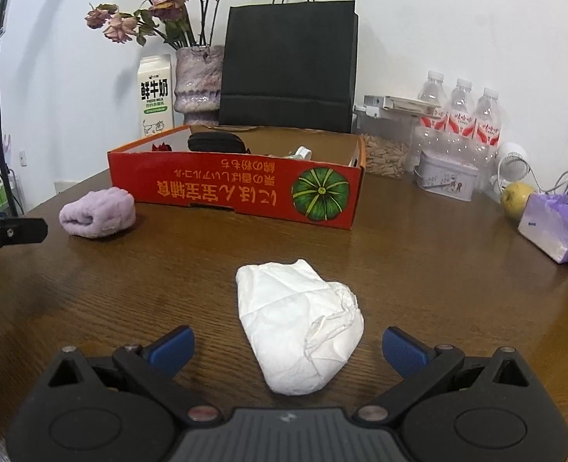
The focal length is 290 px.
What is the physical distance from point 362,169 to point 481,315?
0.175 meters

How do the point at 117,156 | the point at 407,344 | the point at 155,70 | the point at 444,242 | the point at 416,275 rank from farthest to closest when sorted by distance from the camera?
the point at 155,70 > the point at 117,156 > the point at 444,242 > the point at 416,275 > the point at 407,344

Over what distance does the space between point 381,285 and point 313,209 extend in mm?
112

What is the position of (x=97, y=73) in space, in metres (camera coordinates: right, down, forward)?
(-0.610, -0.536, 0.698)

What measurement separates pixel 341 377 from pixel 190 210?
0.257 meters

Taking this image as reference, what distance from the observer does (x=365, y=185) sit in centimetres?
43.8

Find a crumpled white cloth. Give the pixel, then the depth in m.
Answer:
(300,326), 0.159 m

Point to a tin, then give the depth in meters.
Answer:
(446,178), 0.433 meters

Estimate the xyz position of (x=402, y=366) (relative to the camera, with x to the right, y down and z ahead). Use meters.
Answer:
(0.049, 0.055, 0.102)

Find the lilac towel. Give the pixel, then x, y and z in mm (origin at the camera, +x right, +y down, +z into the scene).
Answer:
[98,213], at (-180, -21, 239)

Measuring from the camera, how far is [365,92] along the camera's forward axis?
540 mm

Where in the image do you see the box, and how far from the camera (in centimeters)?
[242, 186], 30.6 centimeters

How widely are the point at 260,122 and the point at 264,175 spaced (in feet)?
0.915

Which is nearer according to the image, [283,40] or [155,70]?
[283,40]

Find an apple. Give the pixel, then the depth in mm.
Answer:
[516,198], 362 mm

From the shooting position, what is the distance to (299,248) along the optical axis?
26.8cm

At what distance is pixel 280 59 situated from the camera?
46.3 centimetres

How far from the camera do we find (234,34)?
0.464 metres

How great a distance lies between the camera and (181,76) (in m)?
0.510

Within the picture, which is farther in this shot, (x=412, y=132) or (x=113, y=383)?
(x=412, y=132)

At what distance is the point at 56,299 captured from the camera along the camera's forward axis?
0.182m

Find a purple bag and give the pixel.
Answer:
[554,229]

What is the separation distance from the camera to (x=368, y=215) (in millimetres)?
340
